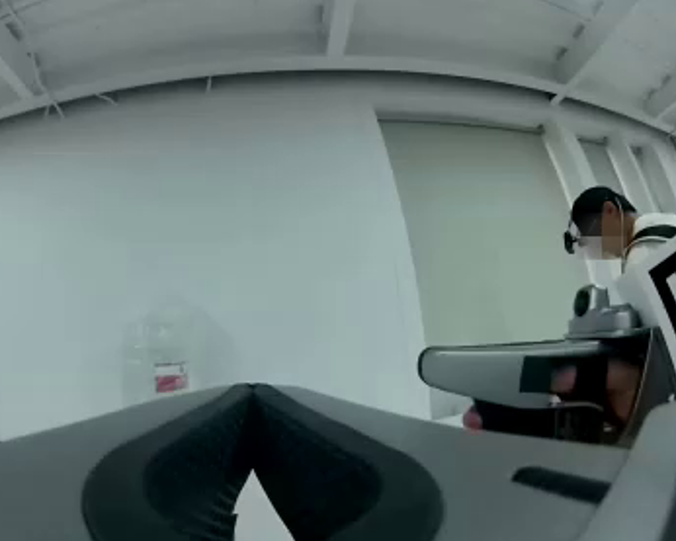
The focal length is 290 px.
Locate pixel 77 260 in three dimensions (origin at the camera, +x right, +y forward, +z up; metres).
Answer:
(-1.239, 1.061, 0.024)

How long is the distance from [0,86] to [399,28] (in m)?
2.672

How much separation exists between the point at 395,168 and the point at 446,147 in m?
0.438

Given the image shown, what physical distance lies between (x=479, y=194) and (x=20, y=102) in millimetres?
2948

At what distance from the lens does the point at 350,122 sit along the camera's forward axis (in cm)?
155.0

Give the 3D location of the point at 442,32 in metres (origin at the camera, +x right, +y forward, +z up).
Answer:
(0.730, 1.524, 1.416)

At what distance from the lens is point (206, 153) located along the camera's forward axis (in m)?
1.327

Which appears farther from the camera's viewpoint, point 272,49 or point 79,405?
point 272,49

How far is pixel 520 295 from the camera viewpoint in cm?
170.0

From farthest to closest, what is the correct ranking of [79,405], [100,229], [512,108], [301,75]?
[512,108] → [301,75] → [100,229] → [79,405]

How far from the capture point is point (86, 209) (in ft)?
3.685

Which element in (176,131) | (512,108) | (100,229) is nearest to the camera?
(100,229)

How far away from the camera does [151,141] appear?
1.279 meters

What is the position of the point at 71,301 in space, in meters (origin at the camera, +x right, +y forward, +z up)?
(-1.223, 1.017, -0.180)

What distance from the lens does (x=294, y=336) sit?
1219mm

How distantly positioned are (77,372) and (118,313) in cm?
35.1

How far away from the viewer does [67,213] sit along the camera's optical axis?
42.99 inches

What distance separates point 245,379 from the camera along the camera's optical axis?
113.4cm

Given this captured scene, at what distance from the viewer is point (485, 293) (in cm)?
164.2

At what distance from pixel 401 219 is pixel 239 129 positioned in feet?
3.150

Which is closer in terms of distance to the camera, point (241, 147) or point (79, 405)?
point (79, 405)

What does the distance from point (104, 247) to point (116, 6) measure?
1.290m

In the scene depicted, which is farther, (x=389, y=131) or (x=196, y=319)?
(x=389, y=131)
